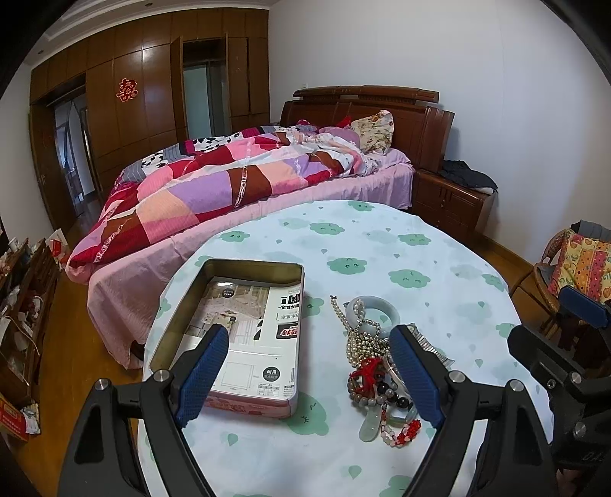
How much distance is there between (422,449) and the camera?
15.5 centimetres

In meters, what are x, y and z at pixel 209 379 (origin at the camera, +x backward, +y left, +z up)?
(-0.085, 0.042, -0.050)

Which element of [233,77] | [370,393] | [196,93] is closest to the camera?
[370,393]

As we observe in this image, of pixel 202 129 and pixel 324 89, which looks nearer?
pixel 324 89

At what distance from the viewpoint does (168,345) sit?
22.1cm

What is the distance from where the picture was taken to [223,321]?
0.29 metres

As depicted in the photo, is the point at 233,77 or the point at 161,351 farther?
the point at 233,77

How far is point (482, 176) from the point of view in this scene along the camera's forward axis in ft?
3.96

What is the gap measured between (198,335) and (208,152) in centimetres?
112.1

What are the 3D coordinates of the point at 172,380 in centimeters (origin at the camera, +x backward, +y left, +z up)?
(-6.6, 4.8, -4.2)

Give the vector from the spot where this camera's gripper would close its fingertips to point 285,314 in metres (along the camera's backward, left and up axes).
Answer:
(-0.177, 0.030, -0.033)

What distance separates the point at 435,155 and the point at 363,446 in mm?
1698

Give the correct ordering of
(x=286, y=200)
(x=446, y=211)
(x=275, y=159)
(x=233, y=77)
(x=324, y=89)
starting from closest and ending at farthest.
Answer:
(x=286, y=200)
(x=275, y=159)
(x=446, y=211)
(x=324, y=89)
(x=233, y=77)

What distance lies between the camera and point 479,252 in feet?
4.64

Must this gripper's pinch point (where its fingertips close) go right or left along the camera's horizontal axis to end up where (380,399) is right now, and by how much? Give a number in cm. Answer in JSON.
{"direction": "right", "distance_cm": 6.9}

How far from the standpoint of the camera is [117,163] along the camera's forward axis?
2.04 m

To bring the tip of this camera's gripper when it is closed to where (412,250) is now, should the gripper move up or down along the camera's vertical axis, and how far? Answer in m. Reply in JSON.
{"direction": "up", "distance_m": 0.059}

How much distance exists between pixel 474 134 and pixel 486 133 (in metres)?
0.10

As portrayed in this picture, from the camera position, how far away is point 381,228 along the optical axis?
478 mm

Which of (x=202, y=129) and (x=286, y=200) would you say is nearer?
(x=286, y=200)

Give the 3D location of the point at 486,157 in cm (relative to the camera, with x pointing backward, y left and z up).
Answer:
(-118.5, -127.6, 75.8)

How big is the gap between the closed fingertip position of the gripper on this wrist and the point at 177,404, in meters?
0.09

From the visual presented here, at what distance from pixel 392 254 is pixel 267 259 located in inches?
8.94

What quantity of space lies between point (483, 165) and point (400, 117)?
716mm

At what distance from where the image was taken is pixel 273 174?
101.4 centimetres

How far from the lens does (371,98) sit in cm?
160.2

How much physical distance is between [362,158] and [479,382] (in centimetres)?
130.7
